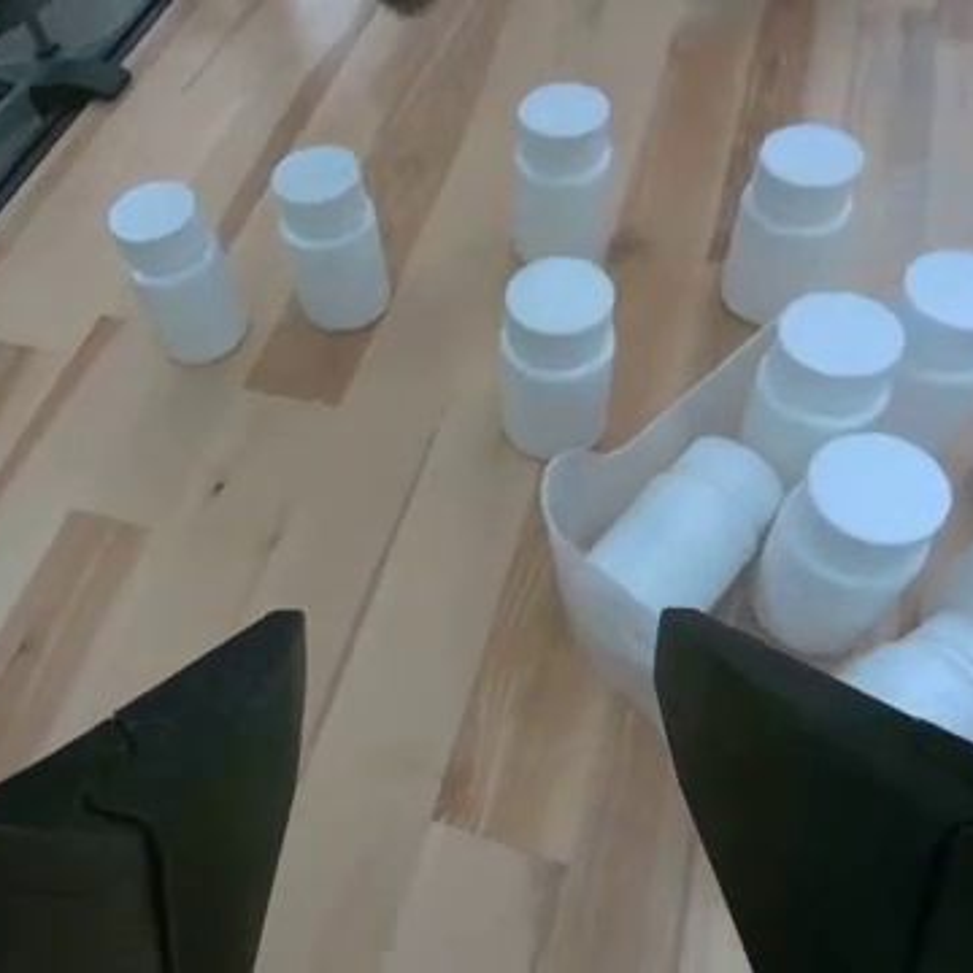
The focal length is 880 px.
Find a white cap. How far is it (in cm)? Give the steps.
Location: (160, 231)
Edges: (139, 186), (180, 268)
Size in the image = √((180 − 139)² + (268 − 186)²) = 92 px
Physical size ≈ 3.8 cm
Distance from the camera = focal length × physical size / size in the image = 880 × 3.8 / 92 = 36.3 cm
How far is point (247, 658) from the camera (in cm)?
8.9
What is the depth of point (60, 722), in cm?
30.6
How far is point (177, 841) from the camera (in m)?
0.063
